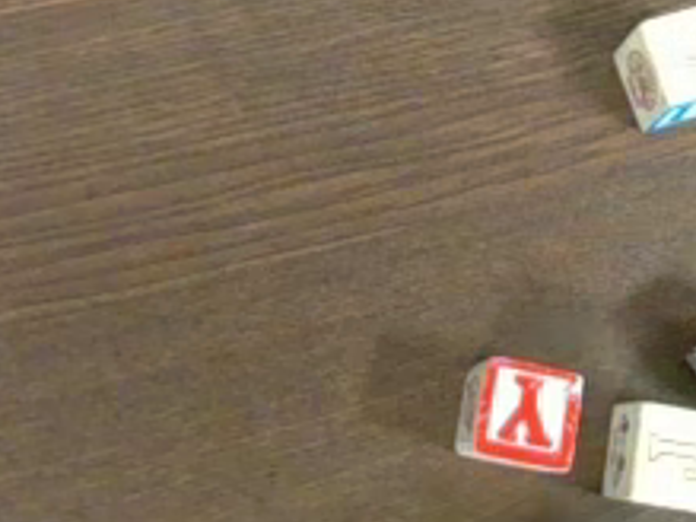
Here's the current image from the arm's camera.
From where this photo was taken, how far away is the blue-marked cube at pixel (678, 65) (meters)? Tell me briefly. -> Its depth is about 0.335 m.
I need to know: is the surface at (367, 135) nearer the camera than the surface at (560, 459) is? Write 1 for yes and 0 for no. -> 0
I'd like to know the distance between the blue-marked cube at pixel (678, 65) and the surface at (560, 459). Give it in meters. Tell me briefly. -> 0.136 m
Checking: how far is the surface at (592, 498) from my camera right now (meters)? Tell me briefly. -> 0.336 m or so.
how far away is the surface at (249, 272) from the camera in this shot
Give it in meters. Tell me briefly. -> I'd estimate 0.344 m.
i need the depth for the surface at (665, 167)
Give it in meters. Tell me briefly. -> I'd say 0.361 m.
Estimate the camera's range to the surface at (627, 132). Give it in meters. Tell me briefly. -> It's roughly 0.363 m from the lens.
